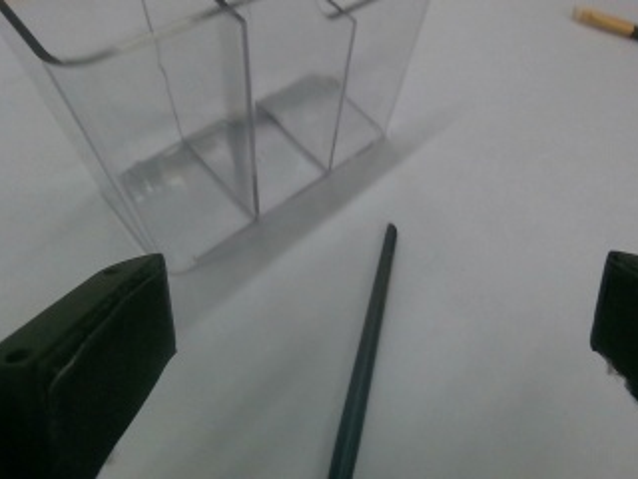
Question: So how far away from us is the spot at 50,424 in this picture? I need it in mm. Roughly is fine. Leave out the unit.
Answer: 55

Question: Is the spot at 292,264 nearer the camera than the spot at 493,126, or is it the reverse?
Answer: spot at 292,264

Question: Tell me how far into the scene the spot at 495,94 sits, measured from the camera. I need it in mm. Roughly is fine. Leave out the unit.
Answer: 243

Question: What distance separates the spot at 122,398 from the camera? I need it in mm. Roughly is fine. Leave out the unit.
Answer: 70

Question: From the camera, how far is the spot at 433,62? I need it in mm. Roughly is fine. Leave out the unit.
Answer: 251

